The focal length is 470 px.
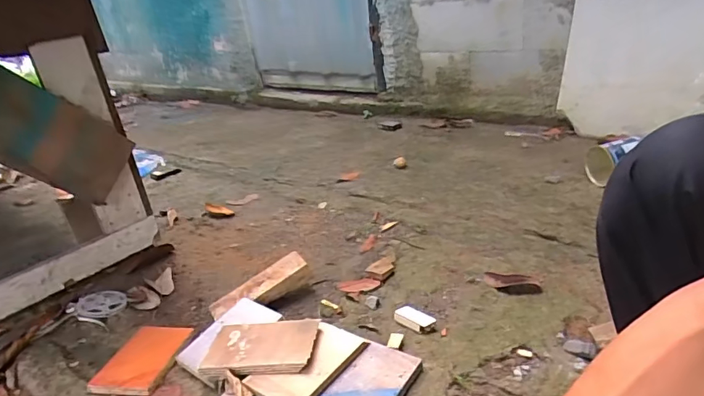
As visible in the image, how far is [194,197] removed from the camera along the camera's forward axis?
1.581m

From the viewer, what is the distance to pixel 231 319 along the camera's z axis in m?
0.874

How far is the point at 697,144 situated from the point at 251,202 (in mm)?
1322

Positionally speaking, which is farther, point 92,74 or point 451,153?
point 451,153

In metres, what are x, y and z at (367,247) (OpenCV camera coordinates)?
(0.039, 0.126, 1.171)

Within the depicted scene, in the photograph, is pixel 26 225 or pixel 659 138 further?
pixel 26 225

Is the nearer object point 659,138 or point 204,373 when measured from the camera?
point 659,138

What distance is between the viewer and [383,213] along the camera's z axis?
4.316ft

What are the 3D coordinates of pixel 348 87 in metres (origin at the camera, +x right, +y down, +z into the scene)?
(-0.014, -0.557, 2.391)

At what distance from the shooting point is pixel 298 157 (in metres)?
1.802

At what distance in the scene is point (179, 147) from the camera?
2.093 m

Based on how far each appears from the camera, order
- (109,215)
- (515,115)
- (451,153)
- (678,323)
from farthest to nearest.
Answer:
(515,115) → (451,153) → (109,215) → (678,323)

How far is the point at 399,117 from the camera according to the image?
2.114 m

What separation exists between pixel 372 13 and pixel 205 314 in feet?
5.699

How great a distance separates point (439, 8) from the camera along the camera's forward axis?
2.108 meters

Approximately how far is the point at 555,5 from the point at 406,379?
5.462 ft

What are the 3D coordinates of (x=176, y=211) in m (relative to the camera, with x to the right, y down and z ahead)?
(-0.545, 0.045, 1.473)

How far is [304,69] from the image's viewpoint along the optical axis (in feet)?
8.260

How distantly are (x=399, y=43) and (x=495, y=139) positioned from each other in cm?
75.7

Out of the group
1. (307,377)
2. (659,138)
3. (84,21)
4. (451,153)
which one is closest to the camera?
(659,138)

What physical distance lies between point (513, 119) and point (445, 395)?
4.679 ft

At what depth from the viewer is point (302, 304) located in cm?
98.9

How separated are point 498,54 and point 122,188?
1.559m
